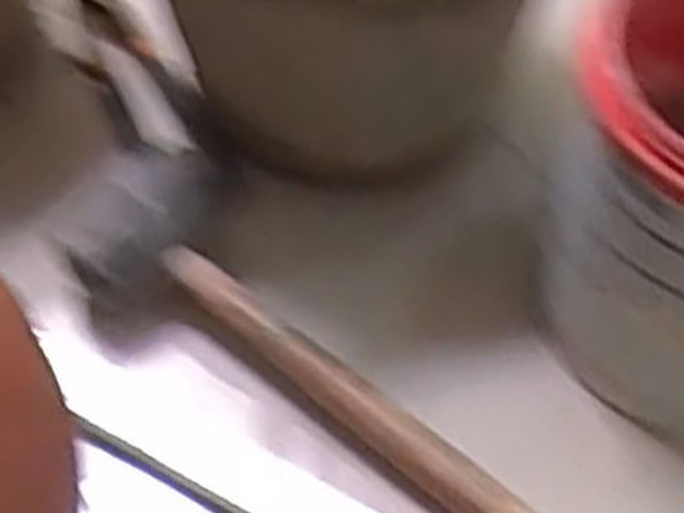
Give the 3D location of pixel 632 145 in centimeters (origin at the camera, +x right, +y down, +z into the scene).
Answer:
(12.3, -4.7, 47.8)

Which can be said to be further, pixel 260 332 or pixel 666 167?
pixel 260 332

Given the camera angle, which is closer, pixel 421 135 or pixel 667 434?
pixel 667 434

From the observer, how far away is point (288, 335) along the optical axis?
1.906 ft

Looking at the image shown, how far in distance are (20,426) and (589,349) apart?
0.381 m

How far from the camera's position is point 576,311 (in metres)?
0.610

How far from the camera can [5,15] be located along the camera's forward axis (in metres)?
0.693

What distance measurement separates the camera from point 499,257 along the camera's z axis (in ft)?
2.129

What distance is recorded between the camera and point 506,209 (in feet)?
2.187

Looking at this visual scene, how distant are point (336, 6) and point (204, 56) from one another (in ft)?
0.535

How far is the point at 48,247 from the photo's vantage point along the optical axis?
2.155ft

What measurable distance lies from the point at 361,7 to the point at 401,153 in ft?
0.475

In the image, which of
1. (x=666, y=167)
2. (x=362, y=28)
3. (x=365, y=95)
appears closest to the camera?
(x=666, y=167)

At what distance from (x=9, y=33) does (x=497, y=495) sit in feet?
1.338

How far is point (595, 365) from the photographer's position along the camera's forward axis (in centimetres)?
60.2

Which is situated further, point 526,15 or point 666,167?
point 526,15

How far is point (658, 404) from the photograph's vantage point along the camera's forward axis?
59.4 centimetres

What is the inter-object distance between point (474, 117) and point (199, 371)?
208 millimetres

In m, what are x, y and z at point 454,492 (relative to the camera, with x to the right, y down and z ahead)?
(0.055, 0.114, 0.546)

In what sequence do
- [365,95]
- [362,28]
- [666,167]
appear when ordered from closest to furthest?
[666,167] < [362,28] < [365,95]

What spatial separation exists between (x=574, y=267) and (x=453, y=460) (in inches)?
5.45

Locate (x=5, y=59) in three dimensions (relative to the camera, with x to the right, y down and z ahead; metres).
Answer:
(-0.208, -0.122, 0.734)

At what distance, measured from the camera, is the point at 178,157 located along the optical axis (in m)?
0.640
